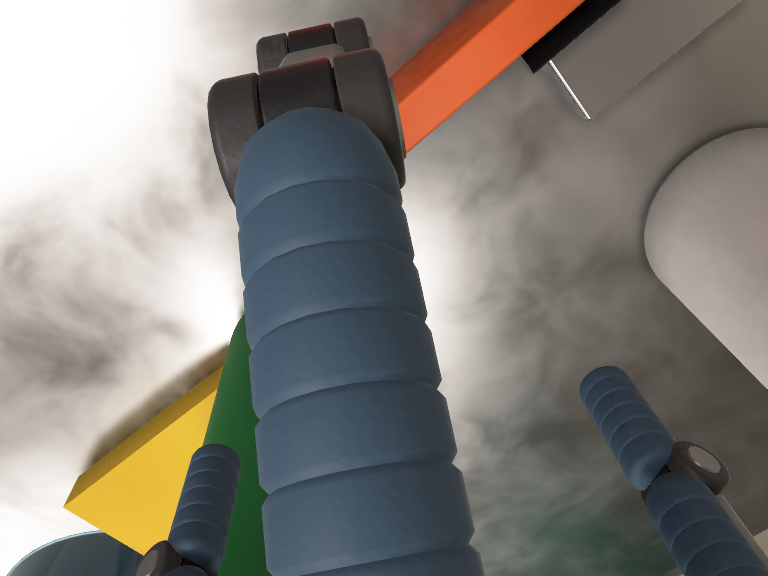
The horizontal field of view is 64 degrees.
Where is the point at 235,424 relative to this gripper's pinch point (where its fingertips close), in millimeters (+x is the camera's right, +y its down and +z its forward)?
(-67, 49, 96)

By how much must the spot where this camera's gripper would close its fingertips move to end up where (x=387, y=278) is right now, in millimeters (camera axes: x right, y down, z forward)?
(-1, -12, -127)

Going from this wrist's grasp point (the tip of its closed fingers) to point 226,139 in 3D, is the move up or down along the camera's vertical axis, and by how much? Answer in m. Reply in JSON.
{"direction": "up", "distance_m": 0.026}

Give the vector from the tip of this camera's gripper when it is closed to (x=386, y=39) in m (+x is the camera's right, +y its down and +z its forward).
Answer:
(0.000, -0.138, 0.134)

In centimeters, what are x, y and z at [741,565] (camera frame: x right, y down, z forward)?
(7.5, 5.8, 12.8)

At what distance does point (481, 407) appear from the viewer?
0.435 m

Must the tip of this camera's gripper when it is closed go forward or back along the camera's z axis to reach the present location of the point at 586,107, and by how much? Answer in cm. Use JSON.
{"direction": "forward", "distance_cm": 13.1}

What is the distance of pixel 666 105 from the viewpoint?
13.29 inches

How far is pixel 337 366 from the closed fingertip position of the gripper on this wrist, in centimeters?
13.1

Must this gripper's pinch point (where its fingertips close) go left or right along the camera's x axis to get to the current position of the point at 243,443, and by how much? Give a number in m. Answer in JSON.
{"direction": "left", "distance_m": 0.060}

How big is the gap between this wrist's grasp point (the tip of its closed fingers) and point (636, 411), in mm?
73

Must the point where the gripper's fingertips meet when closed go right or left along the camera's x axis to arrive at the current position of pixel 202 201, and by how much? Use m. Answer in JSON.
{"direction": "left", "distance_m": 0.103}

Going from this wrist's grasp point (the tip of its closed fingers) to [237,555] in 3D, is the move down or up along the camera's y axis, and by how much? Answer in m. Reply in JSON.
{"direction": "down", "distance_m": 0.079}

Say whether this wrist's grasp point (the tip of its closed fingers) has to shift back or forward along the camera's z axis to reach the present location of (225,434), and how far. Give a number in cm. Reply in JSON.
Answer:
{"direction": "forward", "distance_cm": 9.4}

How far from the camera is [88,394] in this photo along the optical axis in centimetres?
40.3

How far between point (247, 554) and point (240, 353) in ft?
0.453

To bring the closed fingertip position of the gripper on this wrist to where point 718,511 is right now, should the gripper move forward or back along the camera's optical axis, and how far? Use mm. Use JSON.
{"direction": "back", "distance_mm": 36}

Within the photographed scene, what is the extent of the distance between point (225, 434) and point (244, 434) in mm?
14

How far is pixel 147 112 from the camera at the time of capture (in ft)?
1.045
